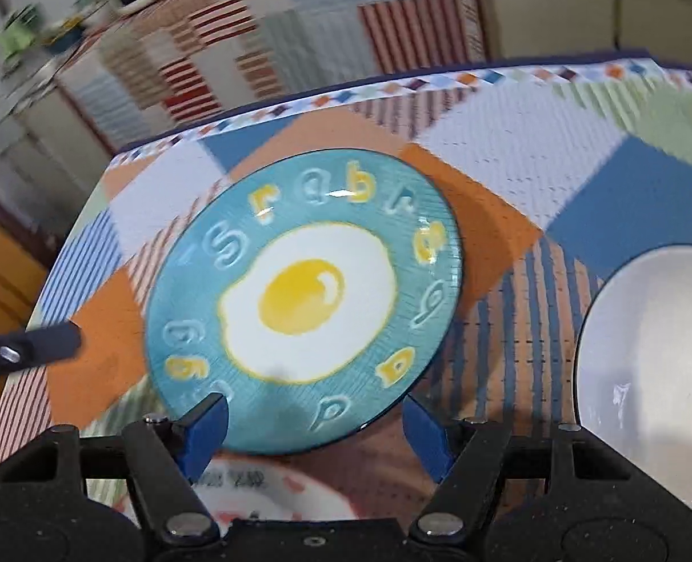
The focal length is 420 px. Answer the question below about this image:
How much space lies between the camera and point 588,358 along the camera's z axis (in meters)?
0.134

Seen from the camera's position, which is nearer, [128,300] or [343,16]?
[128,300]

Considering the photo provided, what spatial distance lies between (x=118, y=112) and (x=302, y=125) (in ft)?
4.051

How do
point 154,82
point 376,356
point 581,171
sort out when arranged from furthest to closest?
point 154,82, point 581,171, point 376,356

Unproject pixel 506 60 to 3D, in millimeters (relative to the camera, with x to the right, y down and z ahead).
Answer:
(146, -199, 329)

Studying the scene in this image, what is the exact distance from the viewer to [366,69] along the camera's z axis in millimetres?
1051

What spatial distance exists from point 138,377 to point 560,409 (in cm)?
26.6

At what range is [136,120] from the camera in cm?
126.9

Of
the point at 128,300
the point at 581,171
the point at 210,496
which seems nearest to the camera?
the point at 210,496

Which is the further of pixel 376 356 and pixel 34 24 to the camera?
pixel 34 24

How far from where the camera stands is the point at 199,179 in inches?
14.69

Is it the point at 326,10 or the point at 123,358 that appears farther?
the point at 326,10

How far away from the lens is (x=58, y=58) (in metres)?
1.185

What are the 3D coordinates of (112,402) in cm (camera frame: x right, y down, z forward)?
(-16.8, 8.7, 26.6)

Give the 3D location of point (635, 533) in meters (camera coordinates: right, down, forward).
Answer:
(0.046, 0.038, 0.046)

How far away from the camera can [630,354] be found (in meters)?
0.146

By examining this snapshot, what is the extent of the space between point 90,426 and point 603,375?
1.051 feet

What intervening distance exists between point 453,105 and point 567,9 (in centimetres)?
82.8

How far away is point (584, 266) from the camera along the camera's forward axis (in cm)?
21.0

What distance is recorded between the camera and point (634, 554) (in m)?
0.041

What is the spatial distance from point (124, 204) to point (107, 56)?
103.0 centimetres

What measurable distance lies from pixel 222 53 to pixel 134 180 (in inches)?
32.34

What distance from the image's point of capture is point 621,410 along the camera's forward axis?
0.141m
